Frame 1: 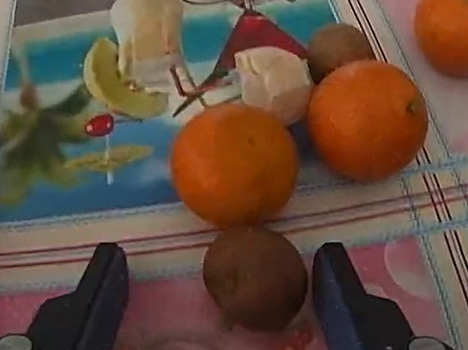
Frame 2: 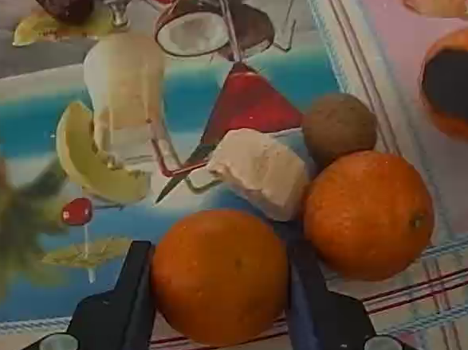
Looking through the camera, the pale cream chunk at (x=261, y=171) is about 0.121 m away.
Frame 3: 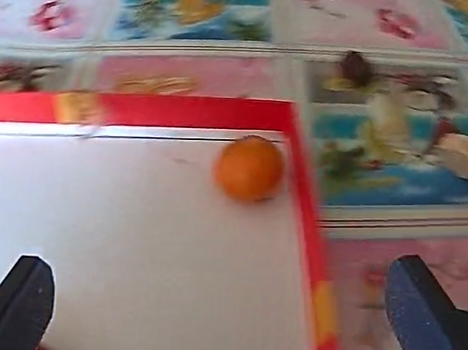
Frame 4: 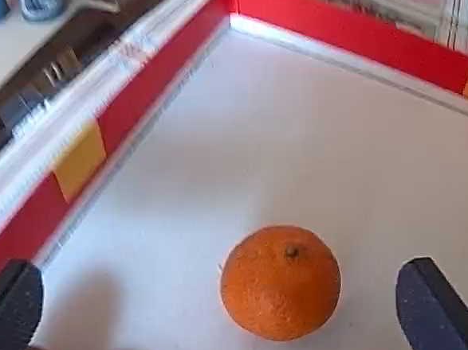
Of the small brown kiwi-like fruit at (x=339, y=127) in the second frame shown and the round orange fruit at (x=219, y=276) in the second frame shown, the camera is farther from the small brown kiwi-like fruit.
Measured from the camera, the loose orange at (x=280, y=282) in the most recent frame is 0.123 m away.
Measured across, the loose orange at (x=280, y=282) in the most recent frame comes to 0.033 m.
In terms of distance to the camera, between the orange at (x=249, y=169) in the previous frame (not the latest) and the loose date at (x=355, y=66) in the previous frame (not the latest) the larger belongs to the loose date.
